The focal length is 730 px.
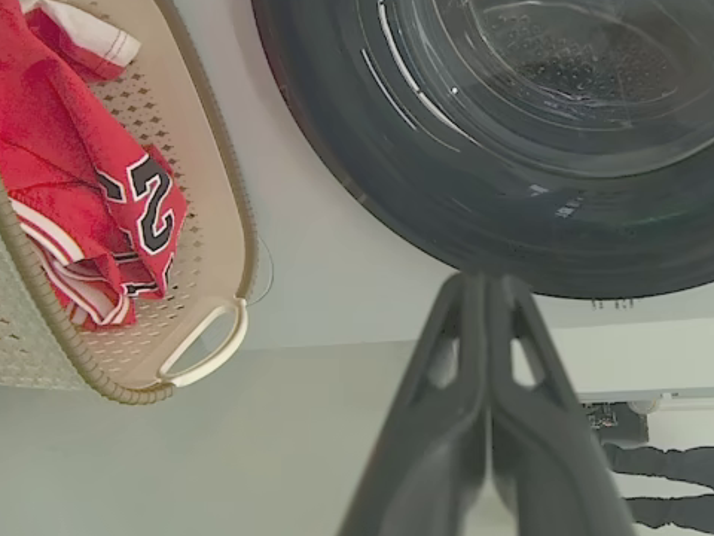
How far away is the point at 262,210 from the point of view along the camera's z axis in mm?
684

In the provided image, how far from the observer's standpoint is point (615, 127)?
1.868 ft

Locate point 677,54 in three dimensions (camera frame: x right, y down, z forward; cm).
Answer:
(25.5, -16.9, 53.7)

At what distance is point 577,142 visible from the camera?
1.877 ft

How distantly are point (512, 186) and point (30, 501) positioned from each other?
47.4cm

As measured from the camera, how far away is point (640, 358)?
1496 millimetres

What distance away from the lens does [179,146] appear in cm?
63.2

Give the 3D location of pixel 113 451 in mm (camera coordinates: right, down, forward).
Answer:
(-226, 174, 750)

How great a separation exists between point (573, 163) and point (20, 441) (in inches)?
19.79

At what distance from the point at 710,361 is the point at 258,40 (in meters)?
1.244

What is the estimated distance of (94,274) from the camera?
1.876ft

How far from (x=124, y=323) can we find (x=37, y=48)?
0.208 m

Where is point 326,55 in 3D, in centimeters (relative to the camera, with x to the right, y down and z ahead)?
(-2.1, -16.0, 54.9)

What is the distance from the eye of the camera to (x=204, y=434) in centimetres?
89.4

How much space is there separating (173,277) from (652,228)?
1.270 feet

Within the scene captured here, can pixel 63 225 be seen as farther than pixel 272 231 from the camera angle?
No

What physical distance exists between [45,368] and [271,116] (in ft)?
0.874

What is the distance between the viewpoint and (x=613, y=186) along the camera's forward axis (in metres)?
0.555

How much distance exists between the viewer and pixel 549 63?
1.895 ft
